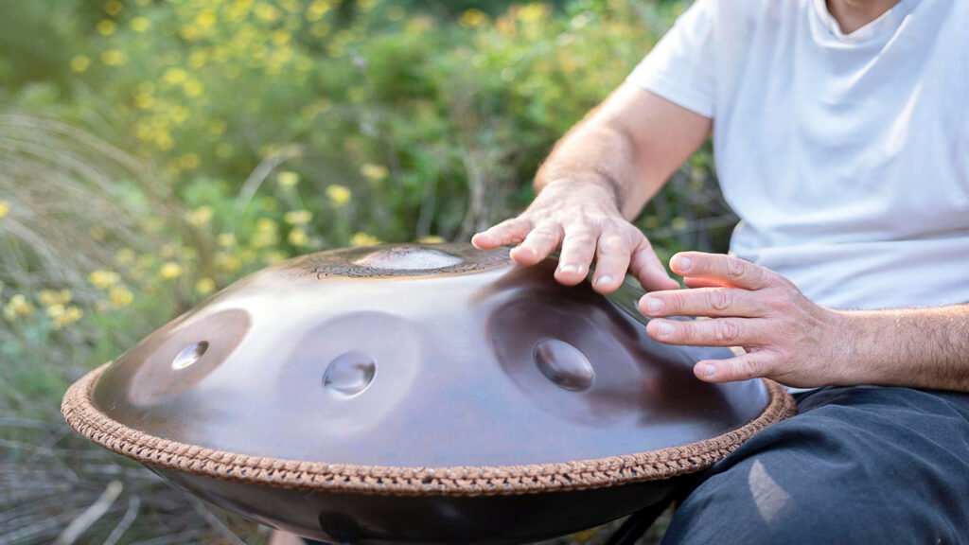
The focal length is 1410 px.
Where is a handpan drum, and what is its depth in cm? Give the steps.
Pixel: (416, 401)
Edges: (68, 395), (789, 413)
Size in the image = √((789 - 68)² + (413 - 395)²) = 721 px
True size ≈ 54.3 cm
Depth = focal length × true size / size in the image = 1410 × 54.3 / 721 = 106.2 cm
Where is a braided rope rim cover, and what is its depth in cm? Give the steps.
Pixel: (410, 480)
Edges: (61, 411), (788, 416)
Size in the image = √((788 - 61)² + (416 - 411)²) = 727 px
True size ≈ 51.7 cm
Depth = focal length × true size / size in the image = 1410 × 51.7 / 727 = 100.3 cm
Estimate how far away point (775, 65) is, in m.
1.455
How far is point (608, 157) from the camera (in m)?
1.498
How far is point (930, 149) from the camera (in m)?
1.288
